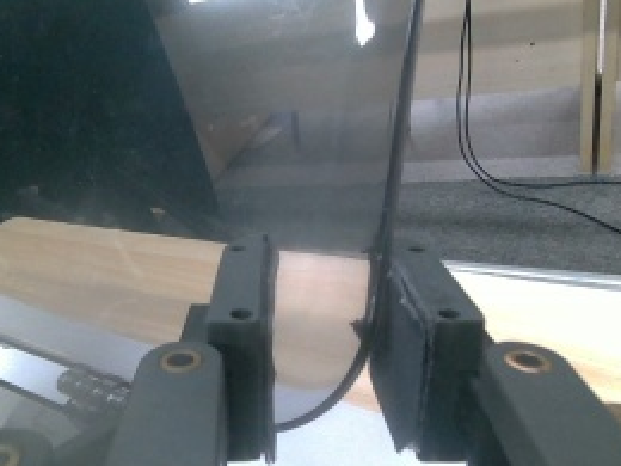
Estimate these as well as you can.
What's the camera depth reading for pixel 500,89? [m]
~1.23 meters.
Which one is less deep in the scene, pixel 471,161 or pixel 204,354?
Pixel 204,354.
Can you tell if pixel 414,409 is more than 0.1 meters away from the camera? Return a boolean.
False
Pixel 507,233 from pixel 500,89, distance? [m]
~0.33 meters.
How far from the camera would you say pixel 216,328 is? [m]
~0.07 meters.
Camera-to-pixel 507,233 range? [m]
~1.23 meters.
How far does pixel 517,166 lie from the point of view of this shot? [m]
~1.40 meters.
